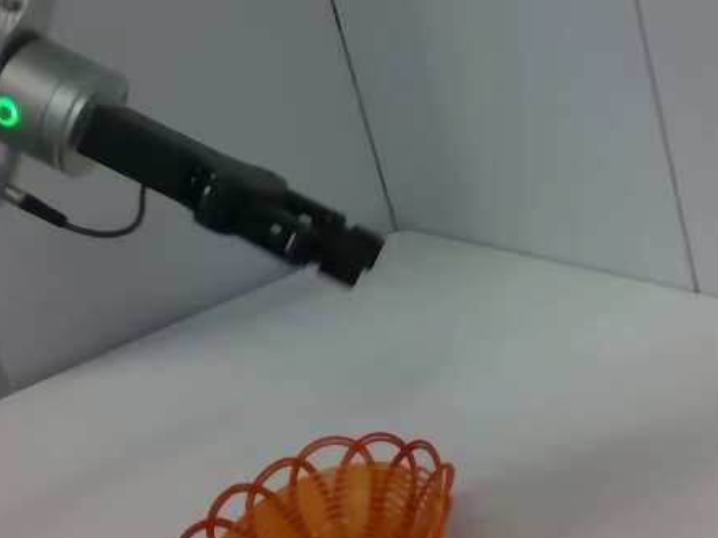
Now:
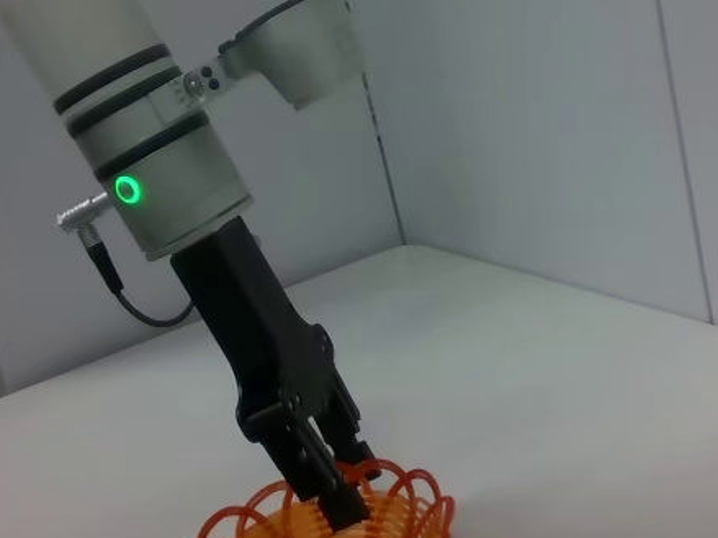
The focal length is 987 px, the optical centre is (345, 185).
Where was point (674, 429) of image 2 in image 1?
[664, 394]
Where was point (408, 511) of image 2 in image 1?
[410, 480]
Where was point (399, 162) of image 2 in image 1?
[388, 150]
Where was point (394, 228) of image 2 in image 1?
[386, 216]
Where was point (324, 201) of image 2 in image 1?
[316, 192]
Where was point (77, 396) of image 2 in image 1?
[81, 392]
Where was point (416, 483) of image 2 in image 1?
[417, 453]
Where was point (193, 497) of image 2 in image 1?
[201, 482]
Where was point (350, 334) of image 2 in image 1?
[347, 320]
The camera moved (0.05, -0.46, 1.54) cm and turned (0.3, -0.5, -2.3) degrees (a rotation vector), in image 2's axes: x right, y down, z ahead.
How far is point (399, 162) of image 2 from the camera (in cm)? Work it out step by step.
Match in image 1: (388, 150)
Lens distortion: small
Without the rotation = (388, 150) rotated by (-0.3, 0.5, 2.3) degrees = (398, 157)
Disparity in y = 157 - 162 = -5 px, too small to triangulate
Depth by eye ≈ 96.1 cm
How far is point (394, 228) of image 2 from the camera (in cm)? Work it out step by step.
Match in image 1: (386, 216)
Lens distortion: small
Without the rotation = (386, 216) rotated by (-0.3, 0.5, 2.3) degrees = (393, 223)
Disparity in y = 223 - 228 = -5 px, too small to triangulate
Depth by eye ≈ 100.5 cm
